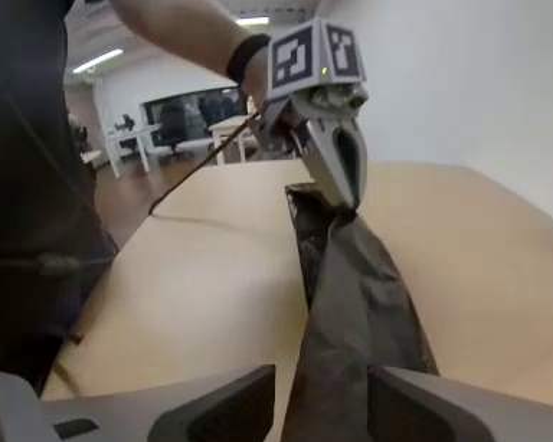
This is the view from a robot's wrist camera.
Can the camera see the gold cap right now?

No.

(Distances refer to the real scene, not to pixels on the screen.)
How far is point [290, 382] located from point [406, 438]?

Just about 10.3 cm.

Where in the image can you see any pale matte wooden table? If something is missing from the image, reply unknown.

[177, 303]

